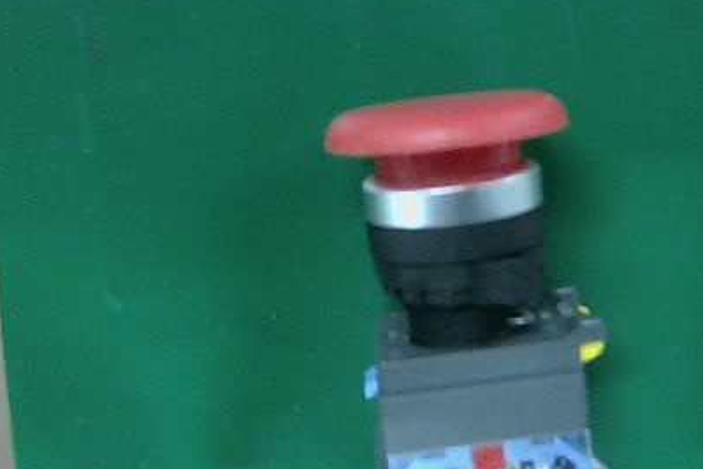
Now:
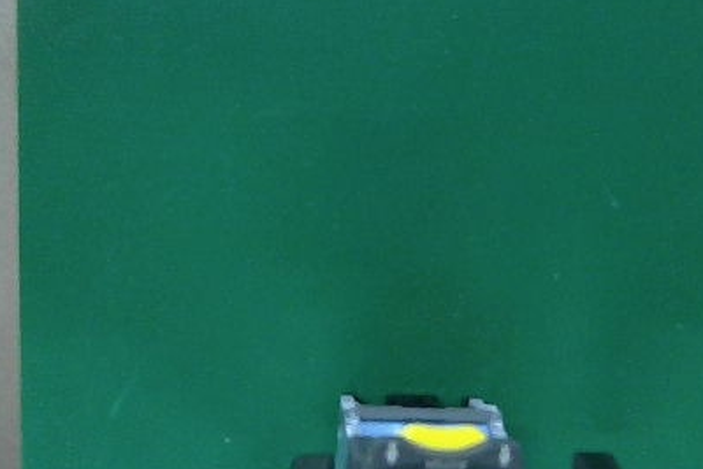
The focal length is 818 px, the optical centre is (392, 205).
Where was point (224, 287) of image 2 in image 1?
[234, 387]
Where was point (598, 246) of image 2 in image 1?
[633, 310]
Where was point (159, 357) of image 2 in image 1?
[169, 467]
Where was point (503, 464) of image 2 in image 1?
moved
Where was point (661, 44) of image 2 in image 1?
[687, 91]
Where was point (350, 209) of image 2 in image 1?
[365, 293]
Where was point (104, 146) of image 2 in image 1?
[90, 247]
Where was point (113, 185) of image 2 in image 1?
[103, 288]
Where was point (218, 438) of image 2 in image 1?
out of view
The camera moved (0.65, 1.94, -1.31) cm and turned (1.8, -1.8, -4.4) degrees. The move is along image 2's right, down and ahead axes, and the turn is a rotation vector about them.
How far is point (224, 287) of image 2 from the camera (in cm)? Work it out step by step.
In image 1: (234, 387)
Lens distortion: small
Corrected for the turn = (234, 387) rotated by (-1.8, 1.8, 4.4) degrees = (245, 401)
Shift in y = 401 - 287 = 114 px
Pixels from centre = 401 - 205 = 196 px
Depth = (focal length * move down - pixels from centre * move ahead) / shift = (818 * 1.94 - 196 * (-1.31)) / 114 = (1586.92 - (-256.76)) / 114 = 1843.68 / 114 = 16.2 cm
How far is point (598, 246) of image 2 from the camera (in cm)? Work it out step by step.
In image 1: (633, 310)
Lens distortion: small
Corrected for the turn = (633, 310) rotated by (-1.8, 1.8, 4.4) degrees = (653, 357)
Shift in y = 357 - 246 = 111 px
Pixels from centre = 357 - 205 = 152 px
Depth = (focal length * move down - pixels from centre * move ahead) / shift = (818 * 1.94 - 152 * (-1.31)) / 111 = (1586.92 - (-199.12)) / 111 = 1786.04 / 111 = 16.1 cm
